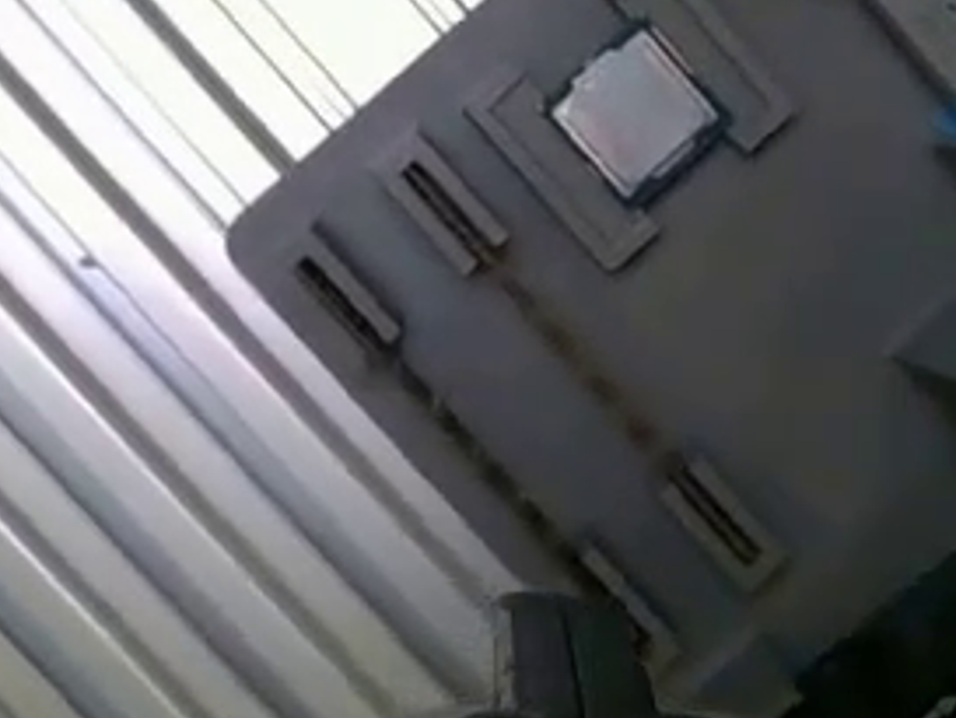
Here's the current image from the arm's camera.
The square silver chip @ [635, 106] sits 35.4 centimeters from the camera.
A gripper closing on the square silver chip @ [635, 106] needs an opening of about 3.4 centimeters.
